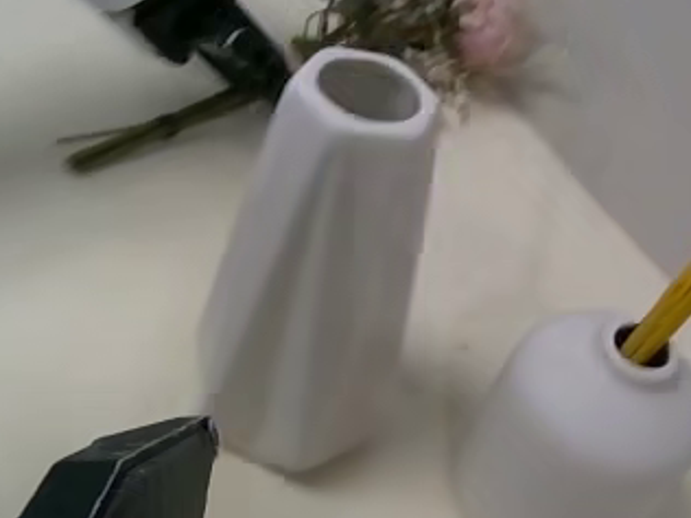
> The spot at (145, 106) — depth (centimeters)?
Roughly 45.8 cm
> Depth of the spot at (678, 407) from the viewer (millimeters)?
Roughly 270 mm
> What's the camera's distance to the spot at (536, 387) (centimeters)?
Roughly 27.7 cm
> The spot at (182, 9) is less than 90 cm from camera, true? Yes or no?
Yes
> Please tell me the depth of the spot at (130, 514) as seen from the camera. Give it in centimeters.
Roughly 7.3 cm
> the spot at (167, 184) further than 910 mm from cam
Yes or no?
No
